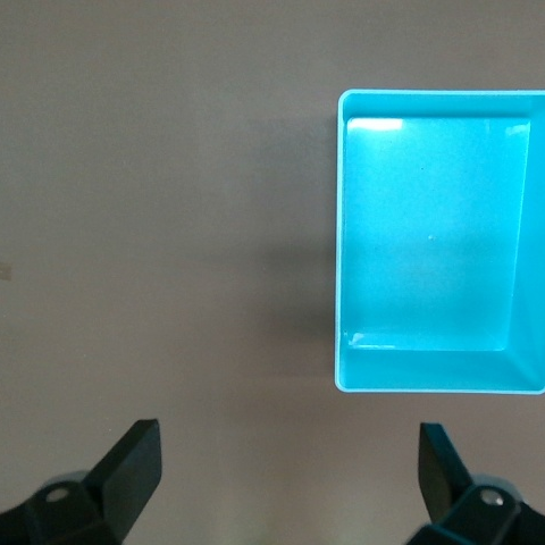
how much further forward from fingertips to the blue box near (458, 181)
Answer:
about 0.384 m
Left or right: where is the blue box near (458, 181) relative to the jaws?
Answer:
right
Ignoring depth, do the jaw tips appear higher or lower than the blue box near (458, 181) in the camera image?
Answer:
lower
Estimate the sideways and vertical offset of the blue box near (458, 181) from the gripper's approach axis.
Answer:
0.178 m right, then 0.129 m up
